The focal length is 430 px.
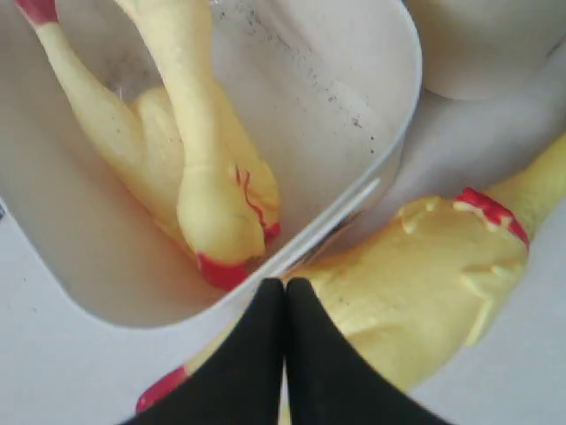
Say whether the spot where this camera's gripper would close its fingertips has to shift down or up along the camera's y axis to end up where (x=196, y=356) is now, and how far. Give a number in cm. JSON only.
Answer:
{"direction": "down", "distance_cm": 5.7}

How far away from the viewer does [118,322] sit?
0.167m

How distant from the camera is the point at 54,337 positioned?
0.338 m

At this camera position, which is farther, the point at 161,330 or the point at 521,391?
the point at 521,391

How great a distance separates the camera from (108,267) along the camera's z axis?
20.4 centimetres

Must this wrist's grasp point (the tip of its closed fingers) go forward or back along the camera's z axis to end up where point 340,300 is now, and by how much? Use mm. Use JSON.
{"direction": "forward", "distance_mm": 97}

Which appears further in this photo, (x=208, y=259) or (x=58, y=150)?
(x=58, y=150)

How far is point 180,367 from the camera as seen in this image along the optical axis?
0.238 m

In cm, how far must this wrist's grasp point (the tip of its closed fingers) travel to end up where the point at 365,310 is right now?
10.1

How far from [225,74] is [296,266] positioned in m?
0.178

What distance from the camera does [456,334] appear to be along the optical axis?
20.5cm

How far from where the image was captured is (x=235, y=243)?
219mm

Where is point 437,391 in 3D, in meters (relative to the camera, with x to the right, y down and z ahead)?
(0.093, 0.120, 0.264)

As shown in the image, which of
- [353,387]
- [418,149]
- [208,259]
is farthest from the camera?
[418,149]

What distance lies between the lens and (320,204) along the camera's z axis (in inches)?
11.90

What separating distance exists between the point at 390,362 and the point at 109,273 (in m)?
0.134

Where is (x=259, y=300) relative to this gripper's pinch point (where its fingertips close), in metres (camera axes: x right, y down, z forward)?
(-0.007, -0.007, -0.019)

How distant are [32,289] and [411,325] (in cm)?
30.0

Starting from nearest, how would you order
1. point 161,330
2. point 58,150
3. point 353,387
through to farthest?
1. point 353,387
2. point 161,330
3. point 58,150

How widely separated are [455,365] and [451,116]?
157 mm

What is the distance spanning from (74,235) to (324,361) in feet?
0.543

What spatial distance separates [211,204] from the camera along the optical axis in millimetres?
214

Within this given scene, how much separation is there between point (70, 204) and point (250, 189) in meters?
0.095

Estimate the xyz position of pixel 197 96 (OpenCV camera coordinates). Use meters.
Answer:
(-0.044, -0.050, 0.225)

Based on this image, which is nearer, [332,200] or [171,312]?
[171,312]

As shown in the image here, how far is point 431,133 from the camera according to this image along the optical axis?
0.967 feet

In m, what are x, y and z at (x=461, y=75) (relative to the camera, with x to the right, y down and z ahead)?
(0.106, -0.069, 0.261)
